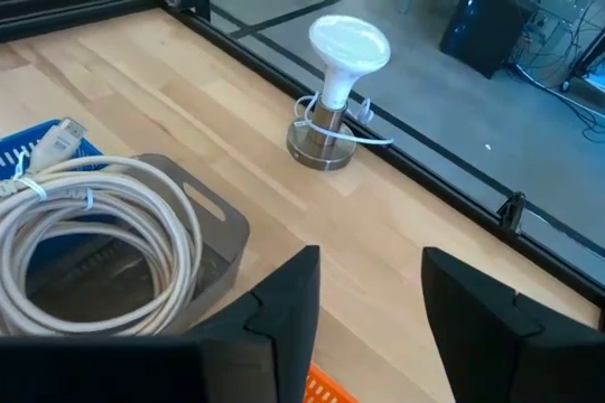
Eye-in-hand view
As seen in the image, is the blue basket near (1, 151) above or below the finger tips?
above
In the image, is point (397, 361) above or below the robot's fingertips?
below
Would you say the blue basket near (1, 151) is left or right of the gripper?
left
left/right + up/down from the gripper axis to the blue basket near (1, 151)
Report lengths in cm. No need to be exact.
left by 32, down by 2
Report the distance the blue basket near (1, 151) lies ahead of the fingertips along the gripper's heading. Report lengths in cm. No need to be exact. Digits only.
23
